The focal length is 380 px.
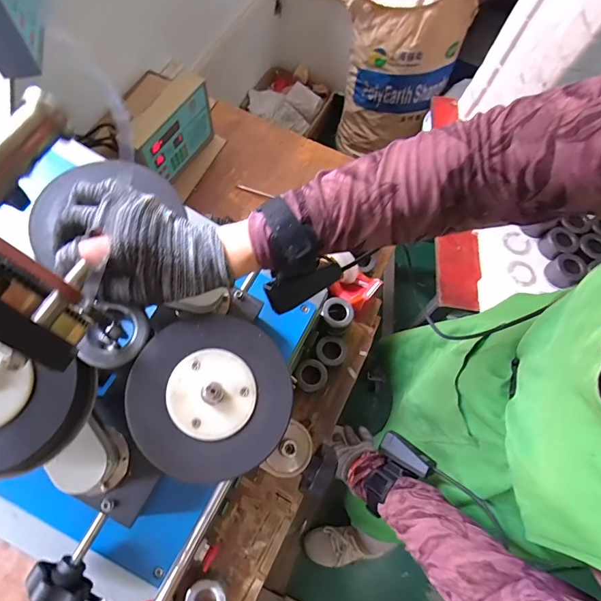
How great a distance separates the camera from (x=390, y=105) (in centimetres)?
144.2

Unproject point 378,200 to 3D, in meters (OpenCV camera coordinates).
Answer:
(0.059, -0.077, 0.308)

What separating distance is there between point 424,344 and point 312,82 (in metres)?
1.375

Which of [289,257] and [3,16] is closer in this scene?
[289,257]

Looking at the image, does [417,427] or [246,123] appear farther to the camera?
[246,123]

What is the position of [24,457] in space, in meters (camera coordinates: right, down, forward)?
(-0.200, 0.114, 0.256)

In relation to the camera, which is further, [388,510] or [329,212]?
[388,510]

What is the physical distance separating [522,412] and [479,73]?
2.736 ft

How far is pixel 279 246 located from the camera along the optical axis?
30.7 centimetres

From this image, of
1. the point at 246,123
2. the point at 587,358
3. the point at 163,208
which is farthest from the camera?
the point at 246,123

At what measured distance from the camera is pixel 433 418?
1.815ft

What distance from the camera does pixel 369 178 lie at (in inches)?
12.16

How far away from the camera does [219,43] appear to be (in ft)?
4.980

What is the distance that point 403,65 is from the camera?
1313 millimetres

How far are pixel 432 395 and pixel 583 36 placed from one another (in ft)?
1.910

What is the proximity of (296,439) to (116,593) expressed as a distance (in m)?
0.290

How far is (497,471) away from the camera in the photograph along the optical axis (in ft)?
1.457

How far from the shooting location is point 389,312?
1.196 m

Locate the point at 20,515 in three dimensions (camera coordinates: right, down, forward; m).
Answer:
(-0.336, 0.257, 0.421)

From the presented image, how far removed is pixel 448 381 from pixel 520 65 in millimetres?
690

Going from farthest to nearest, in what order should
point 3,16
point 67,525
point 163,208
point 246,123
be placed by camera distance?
1. point 246,123
2. point 3,16
3. point 67,525
4. point 163,208

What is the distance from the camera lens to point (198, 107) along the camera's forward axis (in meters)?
0.821

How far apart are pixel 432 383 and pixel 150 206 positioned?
463 mm
